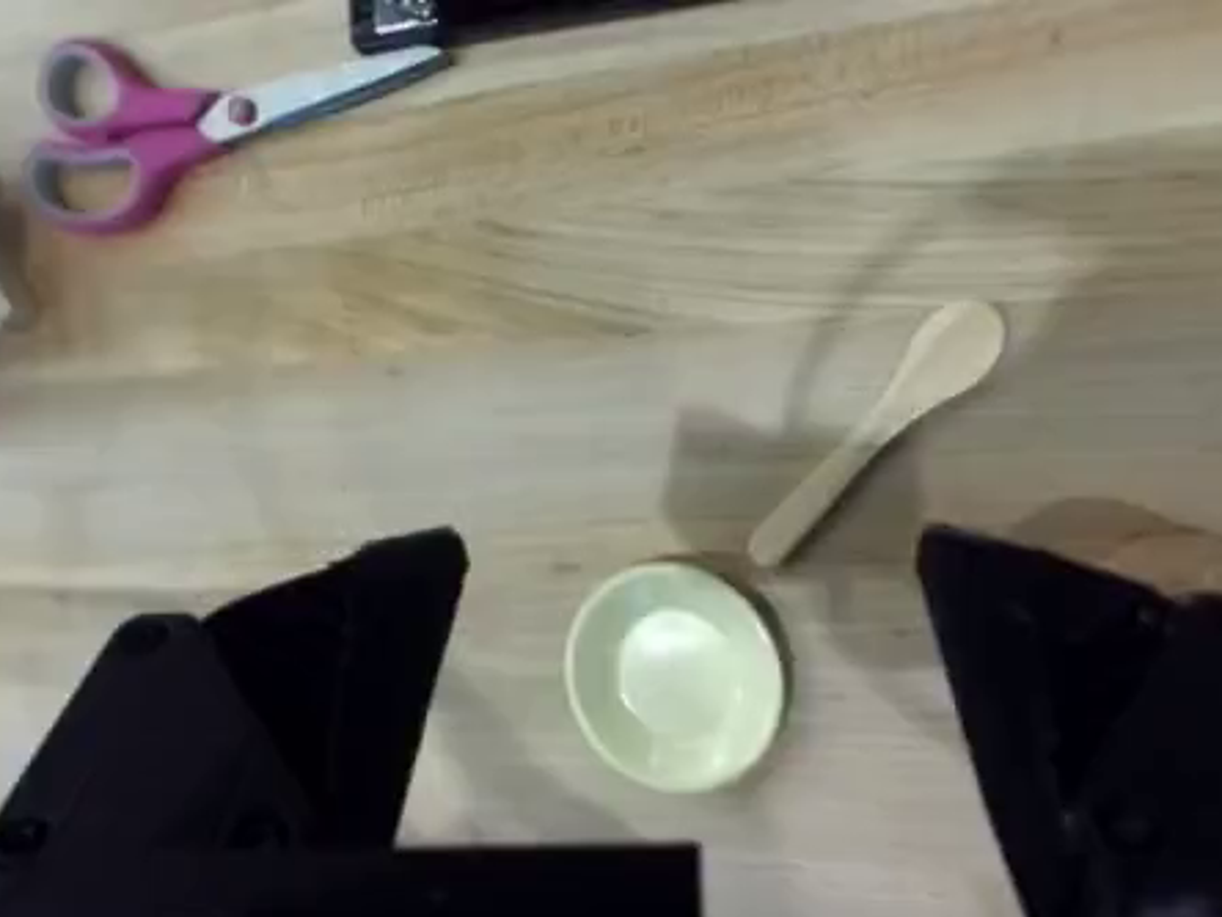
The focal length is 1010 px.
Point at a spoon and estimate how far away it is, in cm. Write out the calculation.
Position in the image: (879, 430)
Edge pixels: (749, 553), (995, 308)
Size in pixels = √((995 − 749)² + (553 − 308)²) = 347 px
True size ≈ 11.1 cm
Distance from the camera = focal length × true size ÷ size in pixels = 1010 × 11.1 ÷ 347 = 32.3 cm
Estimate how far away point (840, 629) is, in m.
0.34
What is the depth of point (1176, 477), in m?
0.30
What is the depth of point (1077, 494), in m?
0.31
